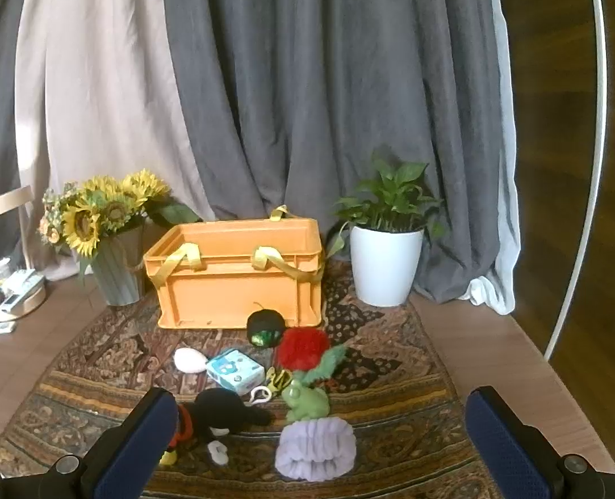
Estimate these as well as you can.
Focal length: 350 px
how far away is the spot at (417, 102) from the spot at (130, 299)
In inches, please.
27.9

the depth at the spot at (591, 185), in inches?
14.8

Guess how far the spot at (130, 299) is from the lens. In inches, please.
26.9

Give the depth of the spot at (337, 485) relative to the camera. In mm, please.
307

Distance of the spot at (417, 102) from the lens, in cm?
60.5

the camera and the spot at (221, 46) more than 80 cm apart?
no

